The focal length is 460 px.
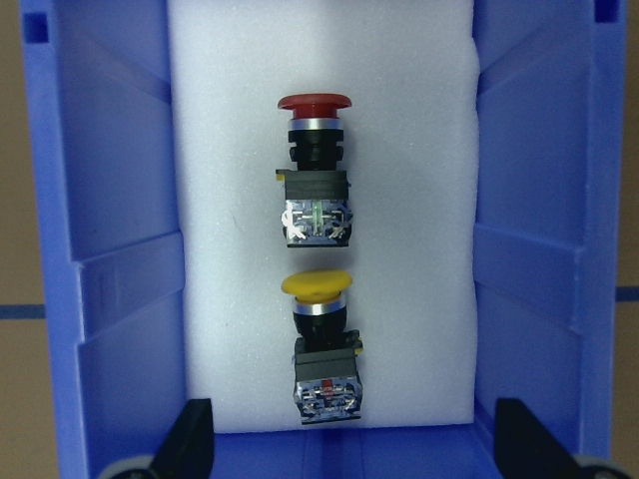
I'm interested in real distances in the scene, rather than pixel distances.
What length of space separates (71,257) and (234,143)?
4.86 inches

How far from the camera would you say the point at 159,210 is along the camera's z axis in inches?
9.50

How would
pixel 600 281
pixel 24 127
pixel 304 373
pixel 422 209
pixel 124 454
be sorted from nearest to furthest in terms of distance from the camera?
pixel 600 281 → pixel 124 454 → pixel 304 373 → pixel 422 209 → pixel 24 127

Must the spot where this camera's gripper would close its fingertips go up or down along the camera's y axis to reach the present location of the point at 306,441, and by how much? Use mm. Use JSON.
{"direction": "down", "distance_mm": 60}

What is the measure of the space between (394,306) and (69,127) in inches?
7.41

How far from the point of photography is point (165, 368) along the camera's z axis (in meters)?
0.244

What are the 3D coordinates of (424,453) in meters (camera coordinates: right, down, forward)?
(0.057, 0.117, 0.256)

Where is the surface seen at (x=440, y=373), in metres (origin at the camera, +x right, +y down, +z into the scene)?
(0.070, 0.079, 0.275)

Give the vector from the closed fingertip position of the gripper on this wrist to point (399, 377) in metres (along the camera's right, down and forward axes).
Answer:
(0.034, 0.024, 0.115)

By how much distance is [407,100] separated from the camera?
0.260 meters

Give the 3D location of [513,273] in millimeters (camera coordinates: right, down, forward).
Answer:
(88, 15, 213)

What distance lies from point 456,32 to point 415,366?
192 millimetres

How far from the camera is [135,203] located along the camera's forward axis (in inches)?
8.44

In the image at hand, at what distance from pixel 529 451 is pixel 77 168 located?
17.2 cm

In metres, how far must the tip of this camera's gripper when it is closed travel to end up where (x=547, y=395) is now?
0.085

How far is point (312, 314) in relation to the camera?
243 millimetres

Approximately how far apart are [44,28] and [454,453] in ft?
0.890

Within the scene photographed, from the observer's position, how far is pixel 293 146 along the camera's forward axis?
263 millimetres

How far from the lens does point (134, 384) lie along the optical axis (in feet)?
0.681

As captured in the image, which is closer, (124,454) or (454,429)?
(124,454)

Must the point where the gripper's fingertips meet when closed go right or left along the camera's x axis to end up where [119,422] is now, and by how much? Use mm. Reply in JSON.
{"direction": "left", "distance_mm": 97}

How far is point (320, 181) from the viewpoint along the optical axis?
23.4cm

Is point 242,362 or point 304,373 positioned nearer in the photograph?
point 304,373

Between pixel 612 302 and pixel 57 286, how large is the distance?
194mm

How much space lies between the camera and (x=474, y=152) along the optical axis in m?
0.261

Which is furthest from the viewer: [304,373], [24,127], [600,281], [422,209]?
[24,127]
